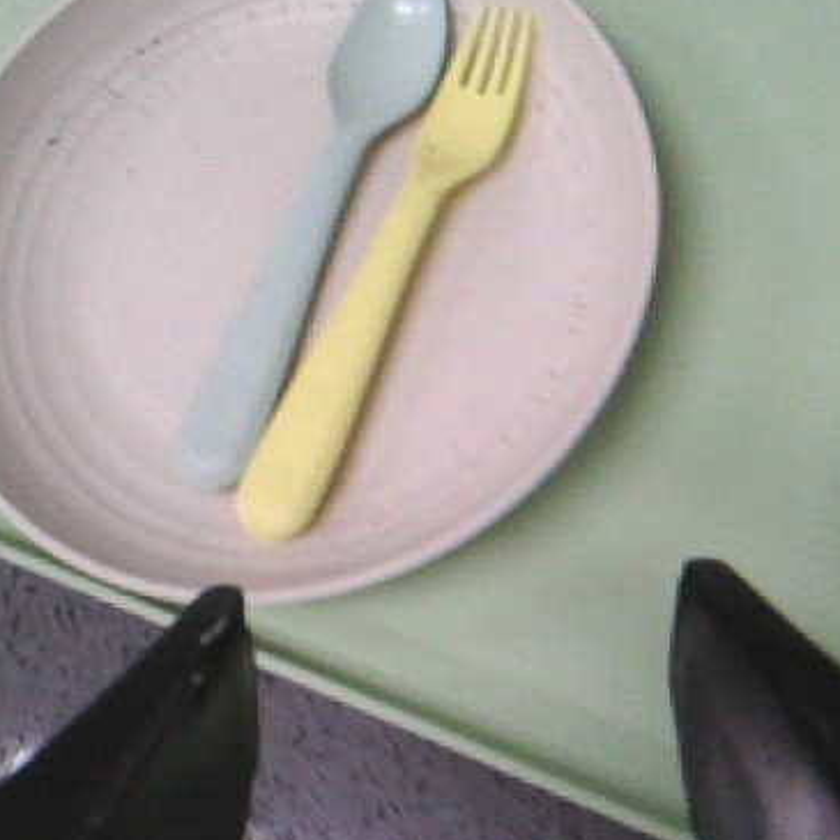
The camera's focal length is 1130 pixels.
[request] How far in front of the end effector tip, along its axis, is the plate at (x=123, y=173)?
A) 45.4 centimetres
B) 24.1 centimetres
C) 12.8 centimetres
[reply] B
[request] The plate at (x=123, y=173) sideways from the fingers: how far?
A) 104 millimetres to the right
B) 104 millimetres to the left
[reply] B
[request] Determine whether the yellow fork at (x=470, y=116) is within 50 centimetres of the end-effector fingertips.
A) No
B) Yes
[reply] B
